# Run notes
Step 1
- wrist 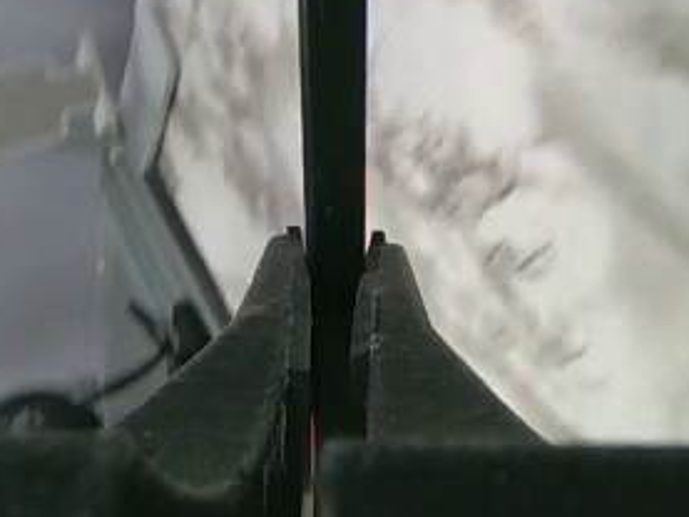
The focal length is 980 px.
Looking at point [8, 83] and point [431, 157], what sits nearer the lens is point [431, 157].
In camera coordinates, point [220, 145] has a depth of 0.544 m.
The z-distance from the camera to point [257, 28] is 0.470 m.
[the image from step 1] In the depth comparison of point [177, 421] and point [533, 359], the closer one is point [177, 421].
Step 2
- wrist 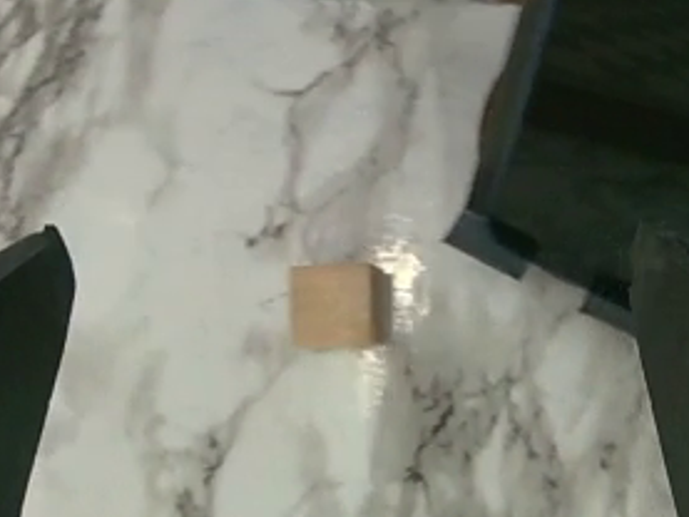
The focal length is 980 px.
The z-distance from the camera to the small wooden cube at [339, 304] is 0.301 m.
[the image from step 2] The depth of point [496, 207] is 0.267 m.
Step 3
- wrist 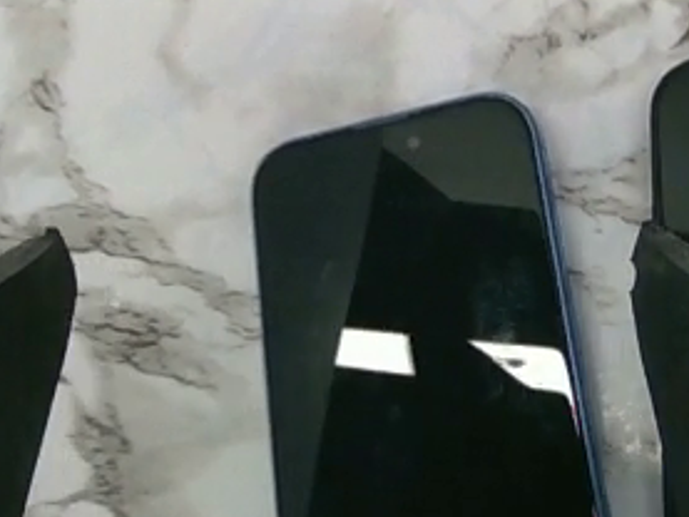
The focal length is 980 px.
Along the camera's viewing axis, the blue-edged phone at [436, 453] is 0.210 m out.
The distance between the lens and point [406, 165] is 0.222 m.
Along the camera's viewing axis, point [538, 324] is 0.205 m out.
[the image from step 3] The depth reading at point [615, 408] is 0.204 m.
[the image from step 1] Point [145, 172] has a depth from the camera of 0.666 m.
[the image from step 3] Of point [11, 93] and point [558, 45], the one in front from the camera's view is point [558, 45].
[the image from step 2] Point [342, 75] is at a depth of 0.334 m.
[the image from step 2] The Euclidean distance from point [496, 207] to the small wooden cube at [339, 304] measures 0.061 m.
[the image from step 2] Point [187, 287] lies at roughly 0.337 m from the camera.
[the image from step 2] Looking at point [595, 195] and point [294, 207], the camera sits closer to point [595, 195].
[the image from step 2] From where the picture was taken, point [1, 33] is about 0.362 m away.
